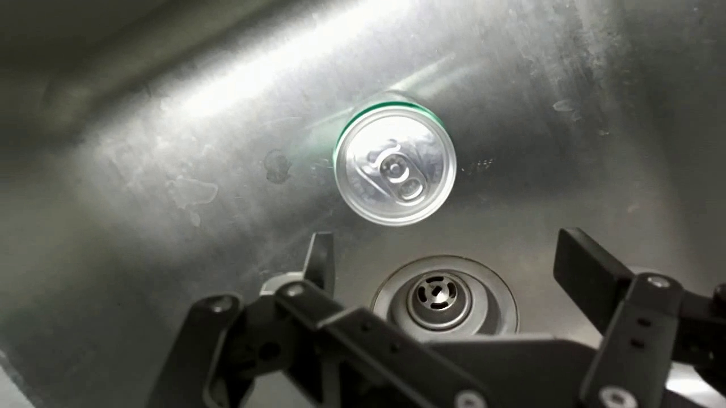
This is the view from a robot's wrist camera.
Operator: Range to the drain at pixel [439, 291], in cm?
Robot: Its depth is about 32.5 centimetres.
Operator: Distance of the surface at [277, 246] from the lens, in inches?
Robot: That's 12.2 inches.
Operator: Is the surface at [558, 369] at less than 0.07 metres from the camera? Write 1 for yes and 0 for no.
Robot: 0
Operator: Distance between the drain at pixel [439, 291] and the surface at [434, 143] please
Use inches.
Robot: Close to 4.9 inches.
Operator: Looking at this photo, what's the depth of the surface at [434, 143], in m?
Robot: That's 0.263 metres.
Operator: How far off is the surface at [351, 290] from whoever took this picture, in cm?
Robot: Looks like 32.0 centimetres.
